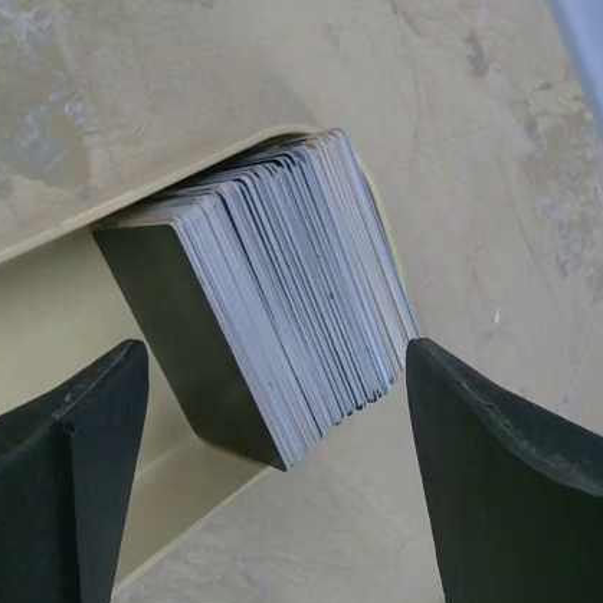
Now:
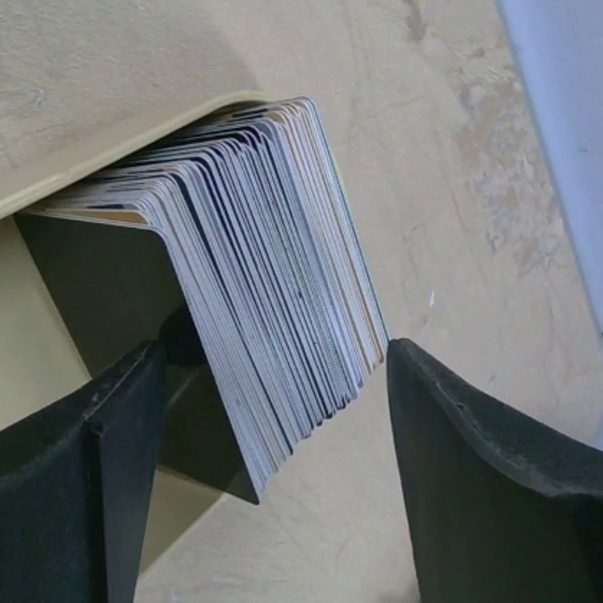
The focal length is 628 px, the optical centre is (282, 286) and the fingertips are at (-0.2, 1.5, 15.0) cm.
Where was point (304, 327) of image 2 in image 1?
[335, 325]
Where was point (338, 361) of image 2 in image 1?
[369, 358]
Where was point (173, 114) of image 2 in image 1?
[230, 143]
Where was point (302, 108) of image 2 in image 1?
[336, 138]
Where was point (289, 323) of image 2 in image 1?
[321, 320]
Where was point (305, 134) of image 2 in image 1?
[338, 160]
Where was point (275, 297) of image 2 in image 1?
[307, 297]
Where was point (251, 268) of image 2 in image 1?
[284, 272]
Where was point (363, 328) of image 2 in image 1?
[394, 329]
